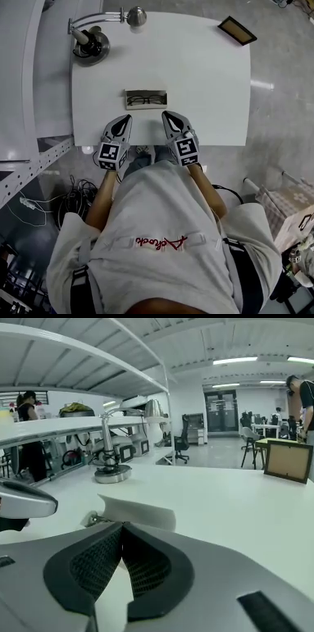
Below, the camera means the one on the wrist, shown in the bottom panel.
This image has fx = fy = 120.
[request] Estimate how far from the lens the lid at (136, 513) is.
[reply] 20.1 cm
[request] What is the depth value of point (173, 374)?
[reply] 359.7 cm
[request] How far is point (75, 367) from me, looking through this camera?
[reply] 52.0 cm
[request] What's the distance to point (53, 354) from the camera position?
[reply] 31.5 cm
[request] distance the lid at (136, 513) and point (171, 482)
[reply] 22.8 cm
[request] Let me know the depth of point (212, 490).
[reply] 34.5 cm
